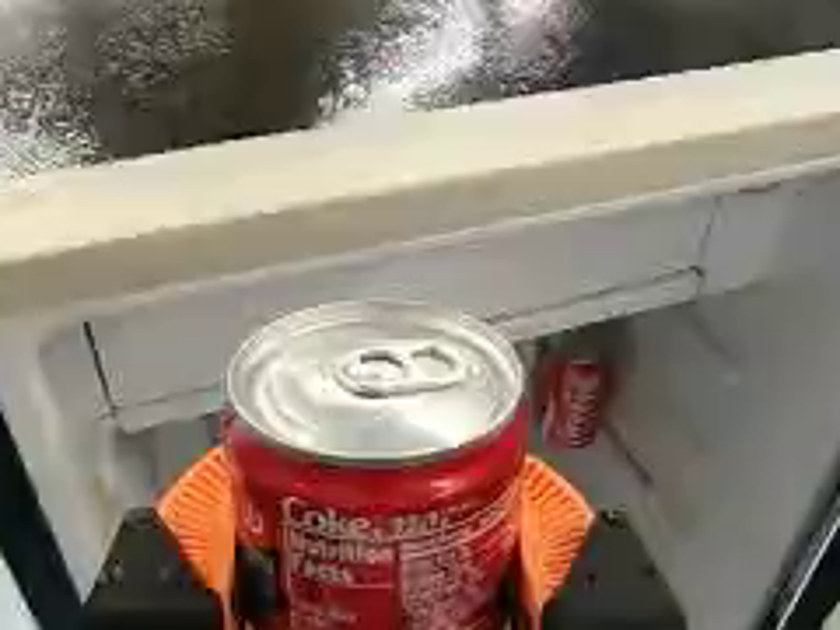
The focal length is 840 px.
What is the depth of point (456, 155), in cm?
28.5
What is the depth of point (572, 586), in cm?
14.5
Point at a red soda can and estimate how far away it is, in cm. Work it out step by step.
Location: (372, 610)
Edge pixels: (267, 567), (505, 567)
Size in the image = 505 - 267 = 238 px
True size ~ 4.4 cm
Depth = focal length * true size / size in the image = 840 * 4.4 / 238 = 15.5 cm
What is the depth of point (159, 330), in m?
0.305
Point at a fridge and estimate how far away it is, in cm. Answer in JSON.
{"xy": [456, 187], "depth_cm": 27.7}
